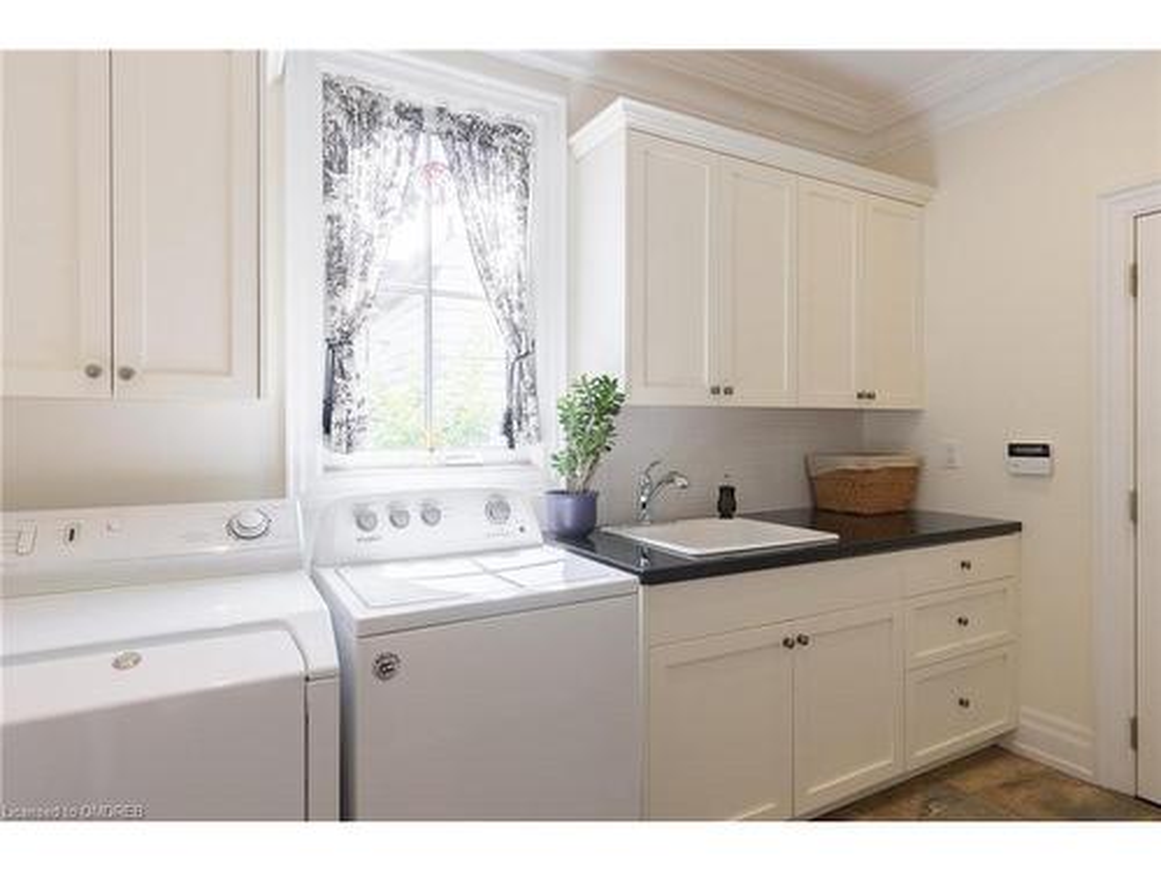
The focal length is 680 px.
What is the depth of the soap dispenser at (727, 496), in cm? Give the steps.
Endpoints: (727, 473), (727, 518)
True size ≈ 17.6 cm
Size in pixels = 518 − 473 = 45 px
Distance = focal length × true size ÷ size in pixels = 680 × 17.6 ÷ 45 = 266.0 cm
